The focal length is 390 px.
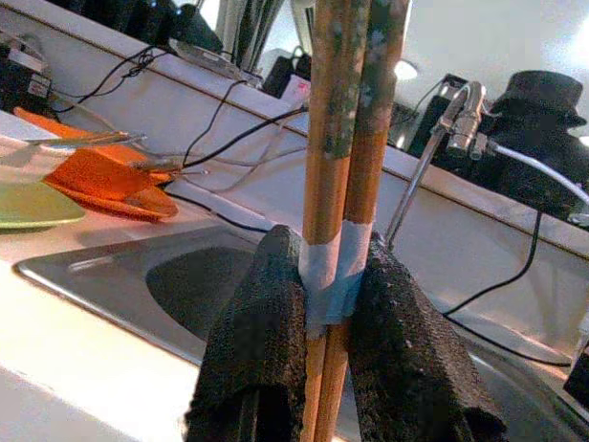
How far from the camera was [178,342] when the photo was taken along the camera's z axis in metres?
0.236

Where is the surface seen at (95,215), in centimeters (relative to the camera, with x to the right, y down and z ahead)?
(-21.8, -0.6, 41.8)

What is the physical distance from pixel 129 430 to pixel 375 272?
142 mm

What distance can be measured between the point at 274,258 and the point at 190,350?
7.06 inches

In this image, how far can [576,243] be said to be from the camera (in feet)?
2.022

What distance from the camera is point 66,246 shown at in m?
0.306

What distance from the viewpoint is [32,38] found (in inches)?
29.44

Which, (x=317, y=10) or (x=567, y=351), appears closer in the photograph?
(x=317, y=10)

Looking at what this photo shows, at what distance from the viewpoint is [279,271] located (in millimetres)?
75

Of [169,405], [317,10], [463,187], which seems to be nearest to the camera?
[317,10]

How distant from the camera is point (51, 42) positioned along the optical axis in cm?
74.2

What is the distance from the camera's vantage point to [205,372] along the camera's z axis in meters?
0.062

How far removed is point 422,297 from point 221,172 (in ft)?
2.138

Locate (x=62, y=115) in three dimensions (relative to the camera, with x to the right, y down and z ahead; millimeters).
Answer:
(-442, -201, 725)

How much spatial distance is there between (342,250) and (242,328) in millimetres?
23

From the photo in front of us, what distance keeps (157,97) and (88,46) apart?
0.179 metres

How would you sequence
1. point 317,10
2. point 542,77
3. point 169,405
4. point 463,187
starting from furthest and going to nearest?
1. point 542,77
2. point 463,187
3. point 169,405
4. point 317,10

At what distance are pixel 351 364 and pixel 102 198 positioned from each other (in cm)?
46.3

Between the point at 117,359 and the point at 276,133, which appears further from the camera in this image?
the point at 276,133

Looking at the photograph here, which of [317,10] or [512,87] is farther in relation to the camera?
[512,87]

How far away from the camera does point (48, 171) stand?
0.294 m

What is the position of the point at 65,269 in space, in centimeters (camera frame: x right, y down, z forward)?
(-16.0, 3.4, 26.6)

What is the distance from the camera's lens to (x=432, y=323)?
0.066m
